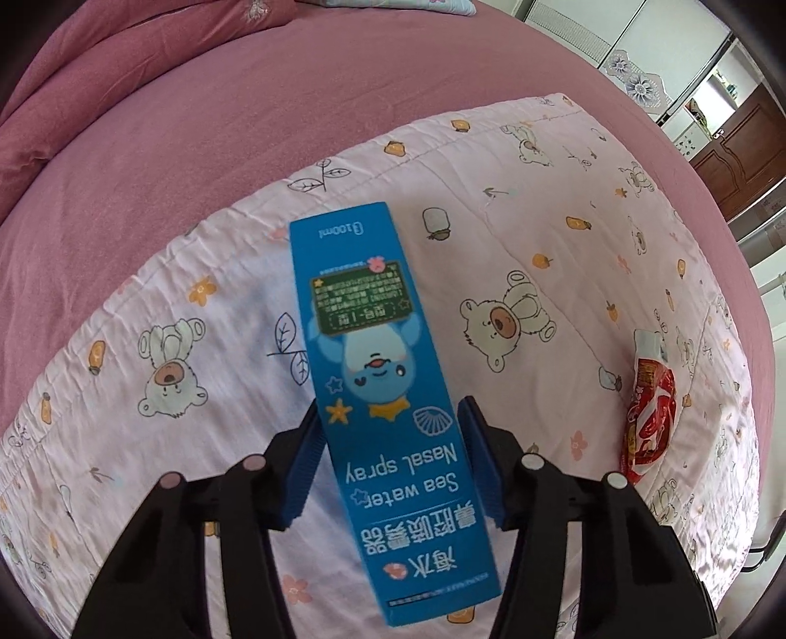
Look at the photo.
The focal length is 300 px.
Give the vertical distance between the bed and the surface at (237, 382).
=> It's 0.000 metres up.
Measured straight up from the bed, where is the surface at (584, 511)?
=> It's 0.077 metres up.
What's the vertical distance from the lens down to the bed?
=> It's 0.142 metres up.
